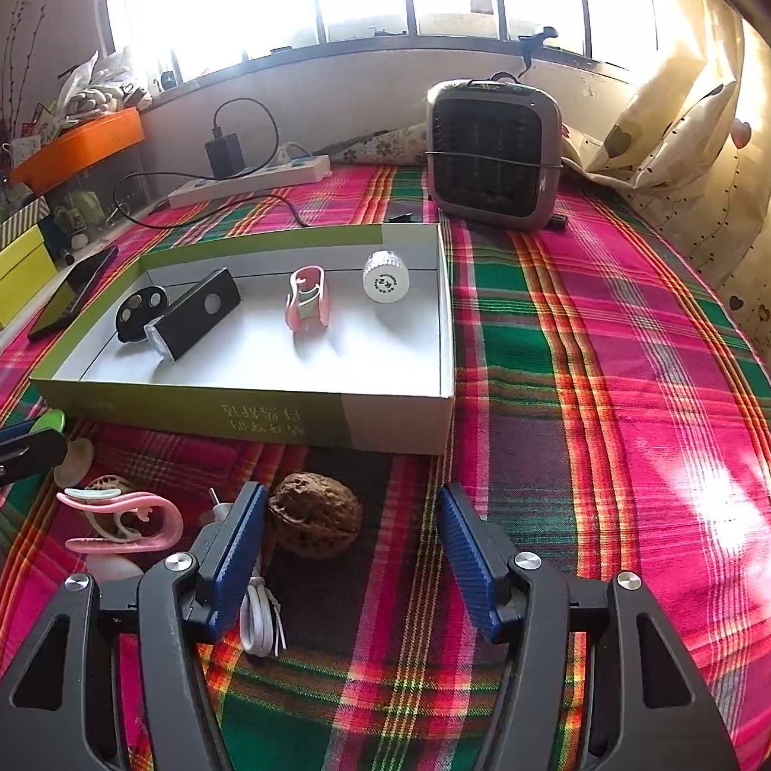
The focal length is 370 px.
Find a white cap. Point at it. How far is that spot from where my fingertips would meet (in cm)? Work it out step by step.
Where the fingertips would meet: at (351, 498), depth ≈ 12.9 cm
White cap: at (386, 282), depth ≈ 20.0 cm
Ahead = object depth - fingertip depth = 20.0 - 12.9 = 7.1 cm
Right of the fingertips ≈ 2.0 cm
Down from the fingertips ≈ -10.2 cm
Total distance = √(ahead² + right² + down²) = √(7.1² + 2.0² + (-10.2)²) = 12.6 cm
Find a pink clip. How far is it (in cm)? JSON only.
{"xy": [307, 300], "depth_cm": 20.5}
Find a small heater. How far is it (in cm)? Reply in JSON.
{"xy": [494, 134], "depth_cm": 21.5}
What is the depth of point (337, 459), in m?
0.148
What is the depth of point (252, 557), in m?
0.095
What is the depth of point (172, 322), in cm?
19.2
